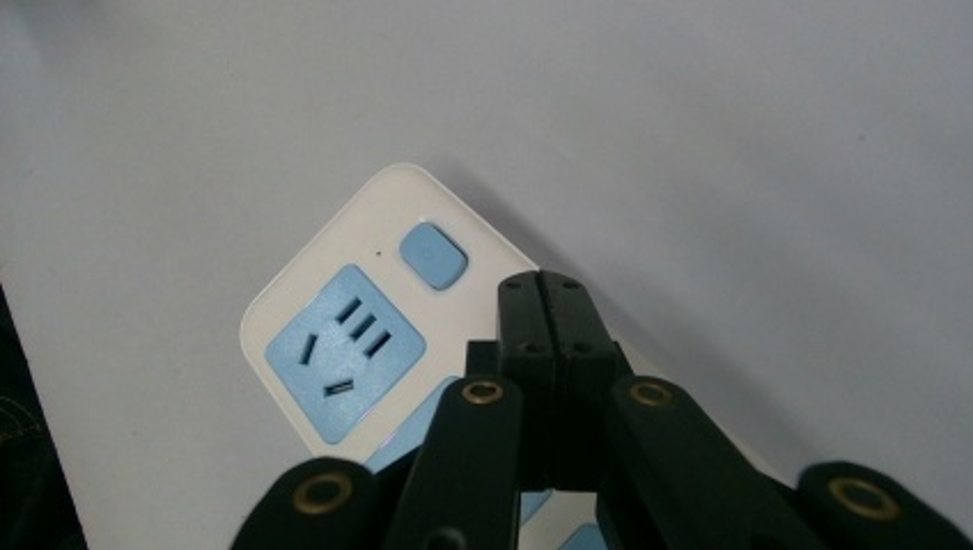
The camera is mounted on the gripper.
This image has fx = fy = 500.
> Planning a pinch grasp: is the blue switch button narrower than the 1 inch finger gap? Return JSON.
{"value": true}
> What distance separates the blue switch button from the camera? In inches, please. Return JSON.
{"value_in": 4.9}
